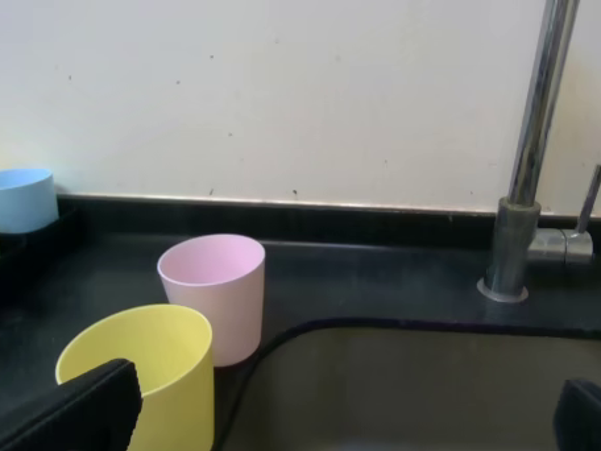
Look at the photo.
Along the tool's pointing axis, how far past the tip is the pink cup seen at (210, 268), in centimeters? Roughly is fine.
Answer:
23 cm
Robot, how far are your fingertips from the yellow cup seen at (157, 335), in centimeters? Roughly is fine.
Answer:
21 cm
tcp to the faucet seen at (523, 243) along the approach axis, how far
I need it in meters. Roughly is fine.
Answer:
0.28 m
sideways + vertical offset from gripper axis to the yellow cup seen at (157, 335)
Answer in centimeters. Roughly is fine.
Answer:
left by 12 cm; down by 10 cm
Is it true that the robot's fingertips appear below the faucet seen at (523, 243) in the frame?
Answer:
yes
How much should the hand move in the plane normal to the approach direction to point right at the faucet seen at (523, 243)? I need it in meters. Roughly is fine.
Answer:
right by 0.16 m; down by 0.11 m
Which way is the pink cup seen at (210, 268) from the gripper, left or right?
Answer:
left
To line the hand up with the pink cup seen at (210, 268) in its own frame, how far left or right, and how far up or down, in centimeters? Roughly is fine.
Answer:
left by 12 cm; down by 11 cm
